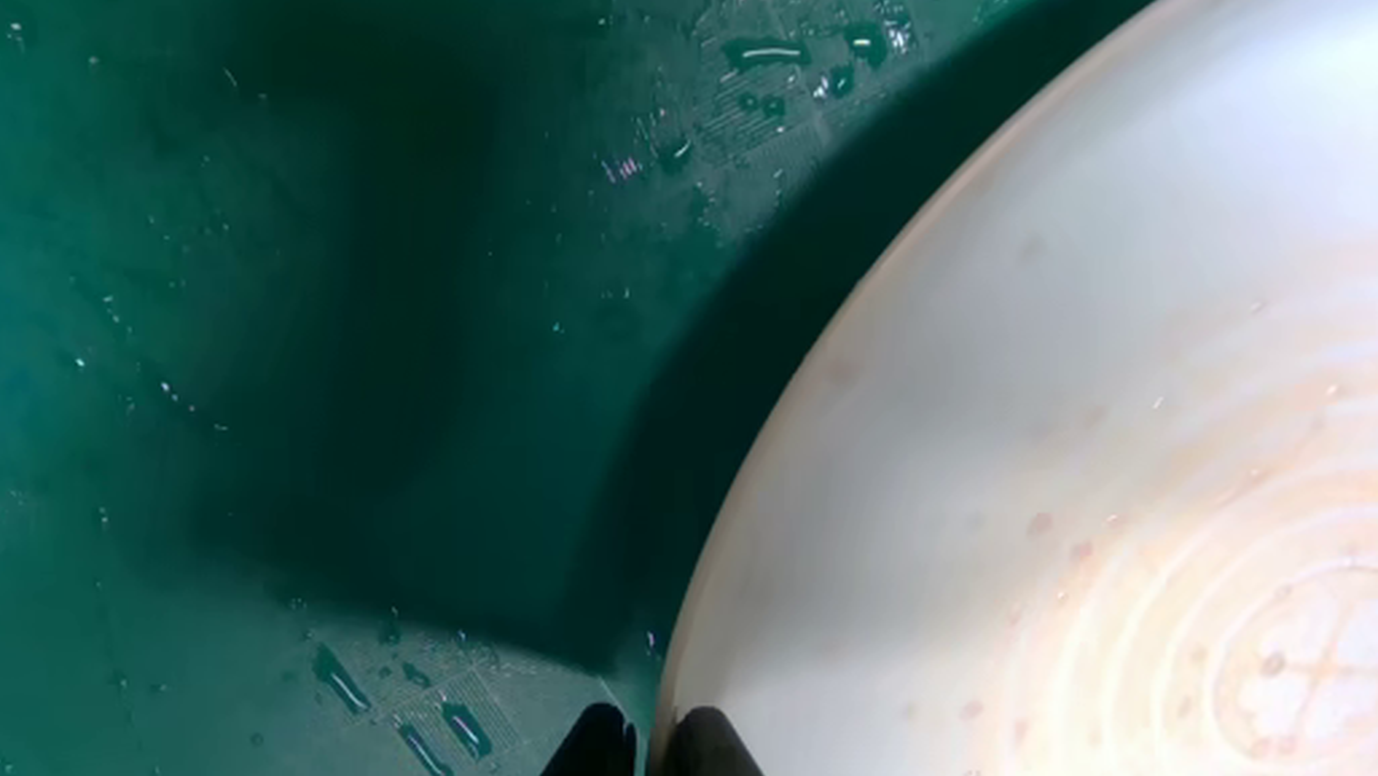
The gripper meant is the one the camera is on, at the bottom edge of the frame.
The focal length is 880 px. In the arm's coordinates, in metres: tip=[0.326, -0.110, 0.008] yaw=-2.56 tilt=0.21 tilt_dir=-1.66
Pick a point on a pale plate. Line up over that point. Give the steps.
Pale plate: at (1134, 492)
Where the gripper would land: (634, 681)
Error right in the picture ≈ 0.060 m
Error up in the picture ≈ 0.024 m
Picture right, in the arm's axes = (cos(yaw), sin(yaw)) = (cos(-2.56), sin(-2.56)) = (-0.836, -0.549)
Picture up, in the arm's axes = (-sin(yaw), cos(yaw)) = (0.549, -0.836)
Move = error right * picture right + error up * picture up = 0.060 * (-0.836, -0.549) + 0.024 * (0.549, -0.836) = (-0.037, -0.053) m
New position = tip + move = (0.326, -0.110) + (-0.037, -0.053) = (0.289, -0.163) m
Distance to move = sqrt((-0.037)^2 + (-0.053)^2) = 0.065 m
Already lined up (within 0.02 m)? 0.065 >= 0.02, so no
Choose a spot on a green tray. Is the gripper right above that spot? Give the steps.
Green tray: at (141, 358)
Where the gripper would land: (634, 681)
Error right in the picture ≈ -0.051 m
Error up in the picture ≈ 0.042 m
Picture right, in the arm's axes = (cos(yaw), sin(yaw)) = (cos(-2.56), sin(-2.56)) = (-0.836, -0.549)
Picture up, in the arm's axes = (-sin(yaw), cos(yaw)) = (0.549, -0.836)
Move = error right * picture right + error up * picture up = -0.051 * (-0.836, -0.549) + 0.042 * (0.549, -0.836) = (0.066, -0.007) m
New position = tip + move = (0.326, -0.110) + (0.066, -0.007) = (0.392, -0.117) m
Distance to move = sqrt(0.066^2 + (-0.007)^2) = 0.066 m
Lined up (within 0.02 m)? 0.066 >= 0.02, so no
